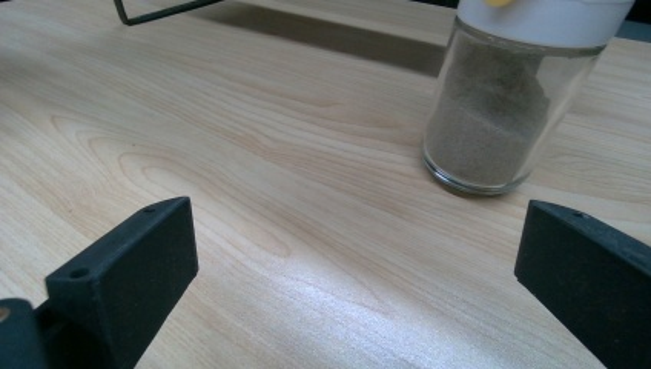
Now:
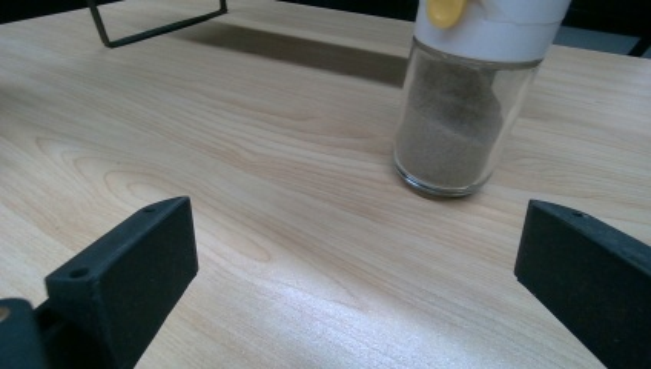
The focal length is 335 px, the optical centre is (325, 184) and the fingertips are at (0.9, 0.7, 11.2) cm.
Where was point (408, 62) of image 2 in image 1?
[447, 46]
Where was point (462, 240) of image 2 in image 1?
[496, 243]
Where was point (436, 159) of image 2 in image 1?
[472, 154]
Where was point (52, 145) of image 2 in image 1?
[68, 124]
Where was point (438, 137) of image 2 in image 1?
[476, 130]
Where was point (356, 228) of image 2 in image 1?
[381, 225]
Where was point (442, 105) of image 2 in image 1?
[483, 95]
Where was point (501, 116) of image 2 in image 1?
[549, 109]
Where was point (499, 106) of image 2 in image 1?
[548, 99]
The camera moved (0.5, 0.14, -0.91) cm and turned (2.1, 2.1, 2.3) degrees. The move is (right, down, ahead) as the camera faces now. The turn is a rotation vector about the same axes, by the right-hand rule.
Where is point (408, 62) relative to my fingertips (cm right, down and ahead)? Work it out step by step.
In image 1: (447, 46)
Lens distortion: small
Corrected for the turn = (447, 46) rotated by (-2.1, -2.1, -2.3) degrees = (426, 57)
Parallax in x = 426 - 408 = 18 px
Pixels from centre = 426 - 325 = 101 px
Depth = (focal length · move right - pixels from centre · move ahead) / parallax = (335 · 0.5 - 101 · (-0.91)) / 18 = (167.5 - (-91.91)) / 18 = 259.41 / 18 = 14.4 cm
Right of the camera = (x - centre x) · depth / focal length = (408 - 325) · 14.4 / 335 = 3.6 cm
Down from the camera = (y - centre y) · depth / focal length = (62 - 184) · 14.4 / 335 = -5.2 cm
From the fingertips = (right, down, depth) - fingertips = (3.6, -5.2, 14.4) - (0.9, 0.7, 11.2) = (2.7, -5.9, 3.2) cm
If I closed now, would that point be between the fingertips? no
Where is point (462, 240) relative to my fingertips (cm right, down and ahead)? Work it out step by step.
In image 1: (496, 243)
Lens distortion: small
Corrected for the turn = (496, 243) rotated by (-2.1, -2.1, -2.3) degrees = (484, 248)
Parallax in x = 484 - 462 = 22 px
Pixels from centre = 484 - 325 = 159 px
Depth = (focal length · move right - pixels from centre · move ahead) / parallax = (335 · 0.5 - 159 · (-0.91)) / 22 = (167.5 - (-144.69)) / 22 = 312.19 / 22 = 14.2 cm
Right of the camera = (x - centre x) · depth / focal length = (462 - 325) · 14.2 / 335 = 5.8 cm
Down from the camera = (y - centre y) · depth / focal length = (240 - 184) · 14.2 / 335 = 2.4 cm
From the fingertips = (right, down, depth) - fingertips = (5.8, 2.4, 14.2) - (0.9, 0.7, 11.2) = (4.9, 1.7, 3.0) cm
If I closed now, would that point be between the fingertips? no
